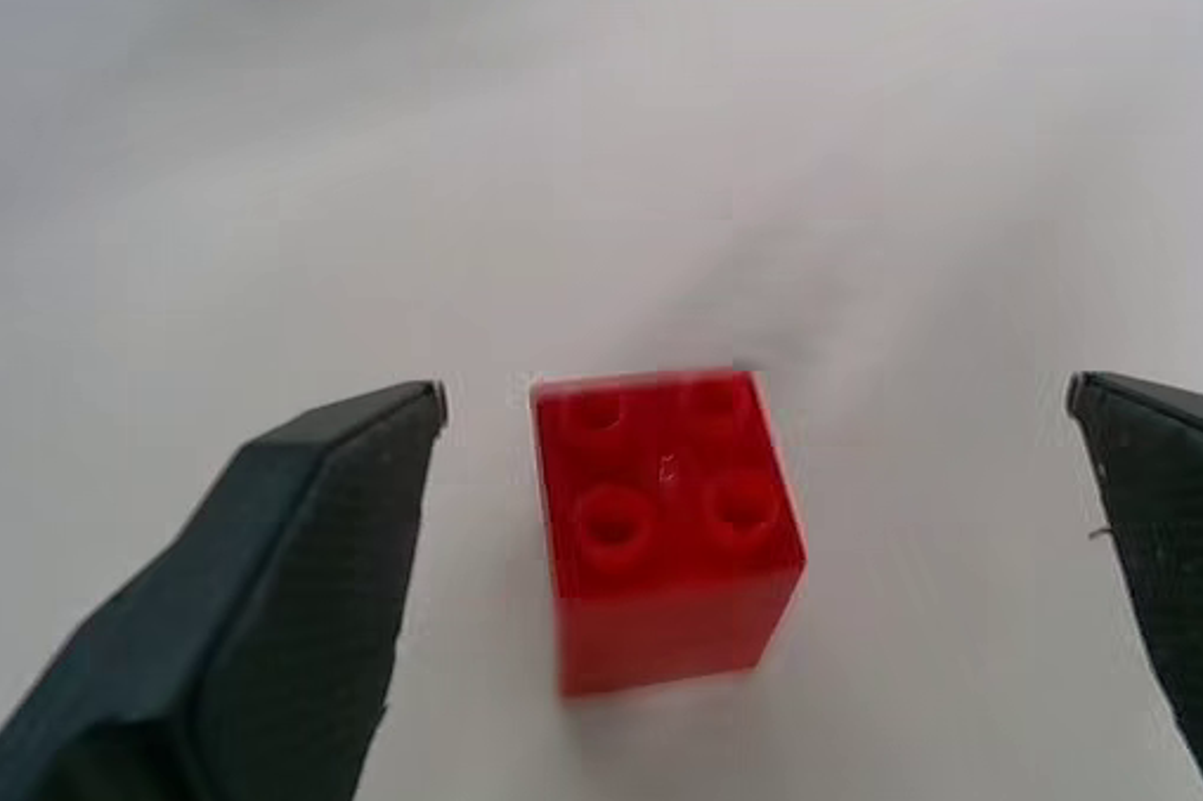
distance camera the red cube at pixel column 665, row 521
0.121 m
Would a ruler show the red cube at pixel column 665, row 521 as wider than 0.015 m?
yes
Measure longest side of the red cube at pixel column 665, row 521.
0.047 m
